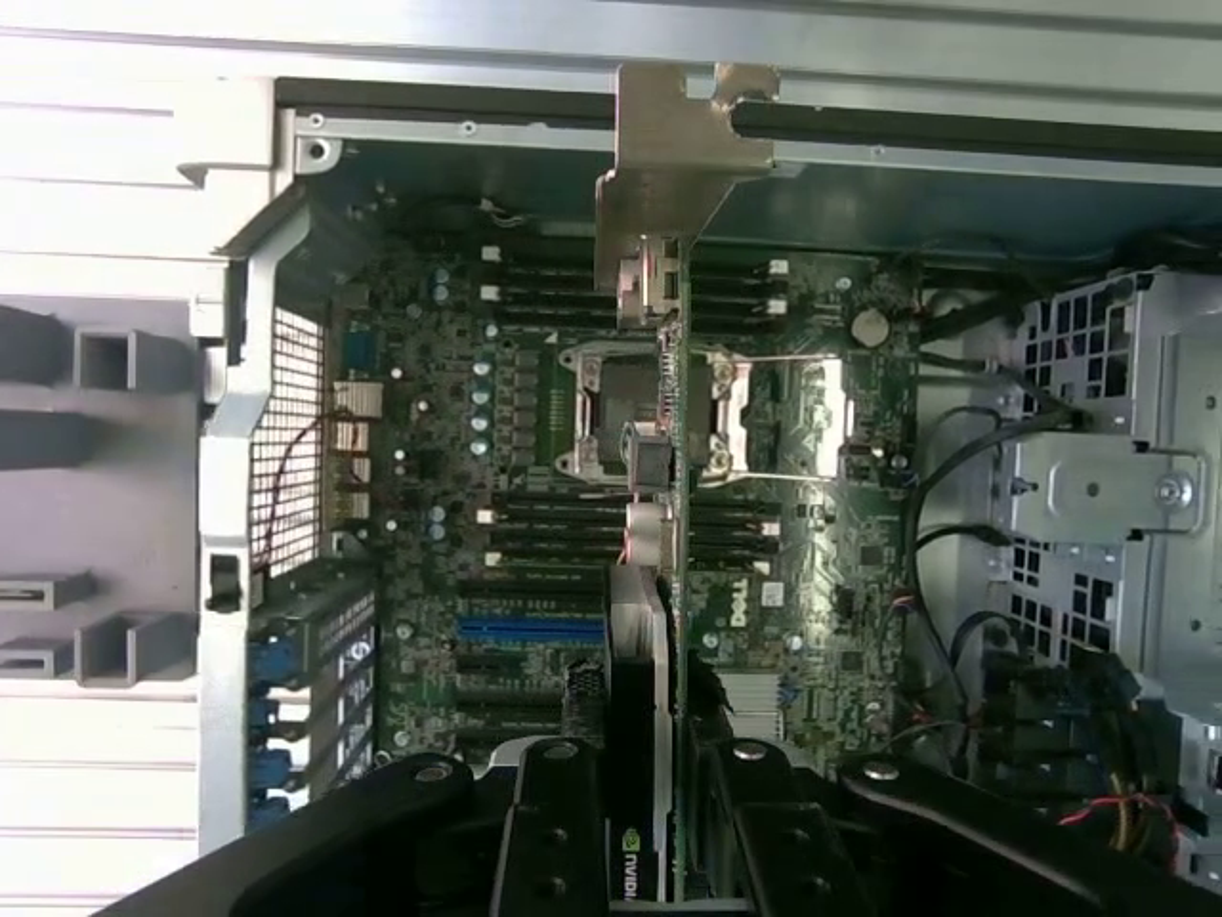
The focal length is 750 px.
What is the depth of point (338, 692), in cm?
33.9
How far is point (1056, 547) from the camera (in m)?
0.380
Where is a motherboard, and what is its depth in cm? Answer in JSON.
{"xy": [489, 390], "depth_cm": 39.7}
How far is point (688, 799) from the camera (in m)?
0.126
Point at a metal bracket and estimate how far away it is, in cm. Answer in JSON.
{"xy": [1083, 488], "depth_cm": 32.9}
